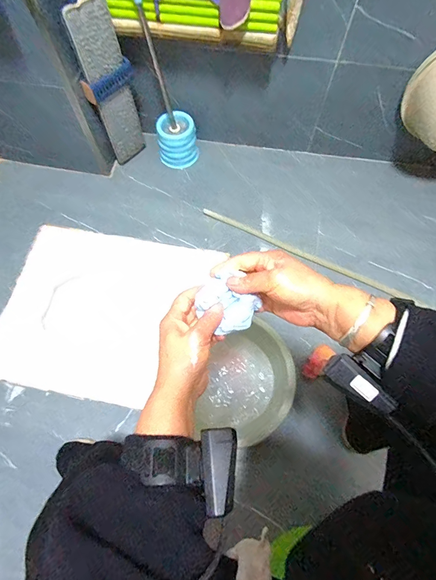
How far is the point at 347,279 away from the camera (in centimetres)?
86.0

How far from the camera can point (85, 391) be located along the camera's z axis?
766 millimetres

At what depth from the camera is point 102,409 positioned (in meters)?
0.75

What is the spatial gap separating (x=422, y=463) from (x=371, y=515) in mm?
66

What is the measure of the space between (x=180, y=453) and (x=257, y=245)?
0.67 meters

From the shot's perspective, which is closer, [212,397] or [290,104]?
[212,397]

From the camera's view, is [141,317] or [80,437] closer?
[80,437]

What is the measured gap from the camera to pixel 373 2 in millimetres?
645

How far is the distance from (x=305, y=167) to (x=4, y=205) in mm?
917

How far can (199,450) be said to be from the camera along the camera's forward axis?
0.987ft

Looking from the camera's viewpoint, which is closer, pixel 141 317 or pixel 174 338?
pixel 174 338

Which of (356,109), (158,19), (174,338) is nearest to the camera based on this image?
(174,338)

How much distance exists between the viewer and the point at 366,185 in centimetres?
97.5

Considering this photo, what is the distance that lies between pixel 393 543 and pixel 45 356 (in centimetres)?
79.0

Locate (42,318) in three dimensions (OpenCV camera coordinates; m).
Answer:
(-0.473, 0.075, 0.861)

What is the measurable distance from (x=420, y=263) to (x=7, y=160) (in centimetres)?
126.1

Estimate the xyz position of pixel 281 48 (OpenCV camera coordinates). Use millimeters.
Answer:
(144, -547, 724)

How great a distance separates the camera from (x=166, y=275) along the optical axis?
0.90 metres

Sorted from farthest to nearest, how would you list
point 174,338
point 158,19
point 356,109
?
point 356,109 > point 158,19 > point 174,338

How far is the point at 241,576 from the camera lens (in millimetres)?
357

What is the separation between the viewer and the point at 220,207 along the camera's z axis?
3.111 feet

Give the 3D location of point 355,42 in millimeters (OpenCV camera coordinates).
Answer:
(306, -550, 714)

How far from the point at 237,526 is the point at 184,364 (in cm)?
50.3
